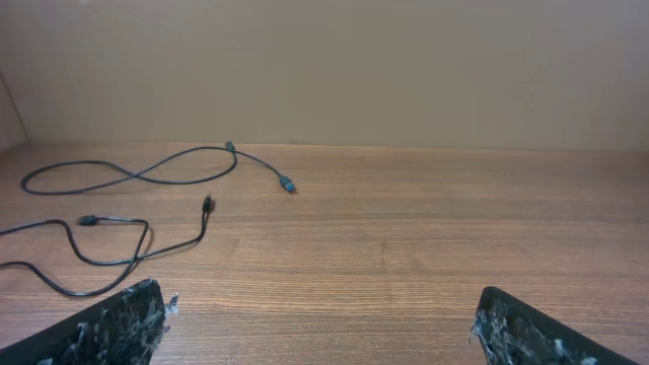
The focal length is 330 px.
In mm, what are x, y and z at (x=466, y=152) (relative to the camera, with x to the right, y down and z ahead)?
(264, -57, 610)

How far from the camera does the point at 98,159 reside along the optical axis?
0.55 metres

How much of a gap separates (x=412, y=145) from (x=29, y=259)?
0.58 metres

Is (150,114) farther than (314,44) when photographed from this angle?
Yes

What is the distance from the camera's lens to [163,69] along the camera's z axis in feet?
1.84

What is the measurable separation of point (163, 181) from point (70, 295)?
0.700ft

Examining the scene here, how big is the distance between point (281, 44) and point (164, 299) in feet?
1.37

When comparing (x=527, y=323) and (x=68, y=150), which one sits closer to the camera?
(x=527, y=323)

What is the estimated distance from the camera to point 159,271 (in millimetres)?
334

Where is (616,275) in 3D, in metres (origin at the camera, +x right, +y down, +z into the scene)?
(0.309, 0.098, 0.346)

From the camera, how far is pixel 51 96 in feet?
1.91

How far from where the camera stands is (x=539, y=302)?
31.2cm

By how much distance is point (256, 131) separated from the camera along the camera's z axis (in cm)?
61.6

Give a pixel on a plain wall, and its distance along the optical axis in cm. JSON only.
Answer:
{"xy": [325, 61], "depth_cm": 55.1}

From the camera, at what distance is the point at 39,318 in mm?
282

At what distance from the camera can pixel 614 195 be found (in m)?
0.49

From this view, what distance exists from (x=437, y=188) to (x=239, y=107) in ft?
1.20

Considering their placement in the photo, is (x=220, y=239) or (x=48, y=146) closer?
(x=220, y=239)
